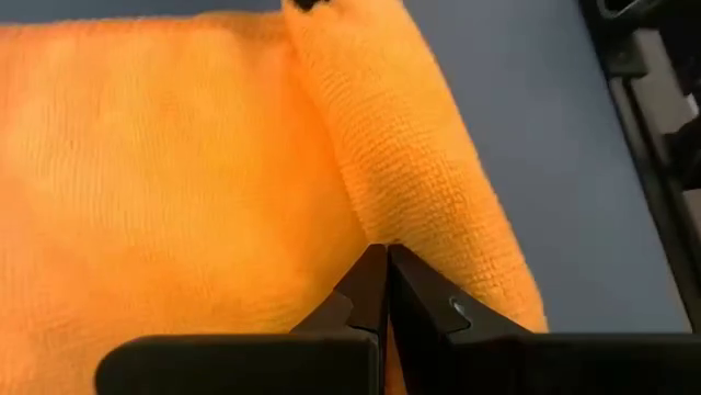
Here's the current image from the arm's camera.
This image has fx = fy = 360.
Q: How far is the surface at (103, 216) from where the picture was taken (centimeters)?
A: 10.8 centimeters
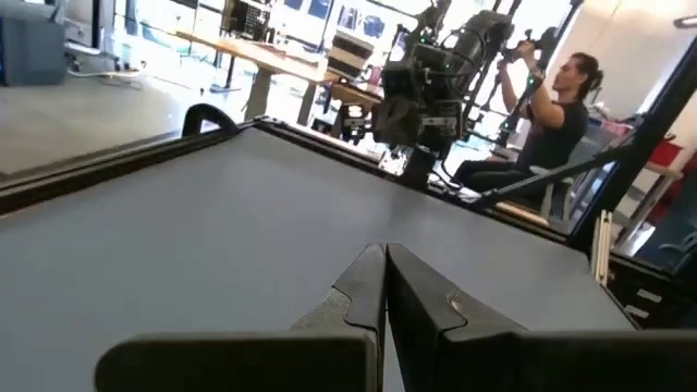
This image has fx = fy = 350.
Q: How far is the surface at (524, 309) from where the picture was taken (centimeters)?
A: 44.1 centimeters
